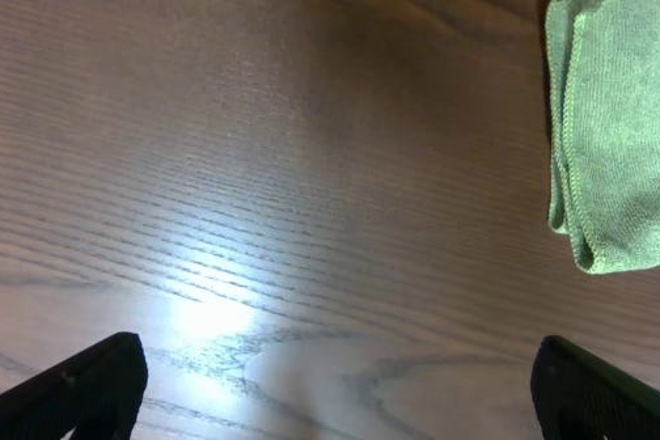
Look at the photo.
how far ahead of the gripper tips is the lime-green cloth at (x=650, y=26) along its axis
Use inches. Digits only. 7
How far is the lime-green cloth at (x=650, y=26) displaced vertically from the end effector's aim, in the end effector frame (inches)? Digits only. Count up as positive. 2
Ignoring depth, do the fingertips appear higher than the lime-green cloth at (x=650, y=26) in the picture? no
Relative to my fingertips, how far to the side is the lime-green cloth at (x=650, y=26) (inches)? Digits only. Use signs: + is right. 7
